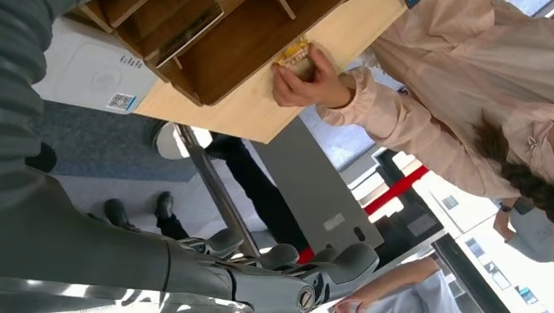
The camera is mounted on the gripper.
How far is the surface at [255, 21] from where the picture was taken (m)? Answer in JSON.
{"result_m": 0.350}
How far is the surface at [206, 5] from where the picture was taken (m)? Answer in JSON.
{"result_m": 0.302}
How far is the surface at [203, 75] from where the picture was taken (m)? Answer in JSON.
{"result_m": 0.358}
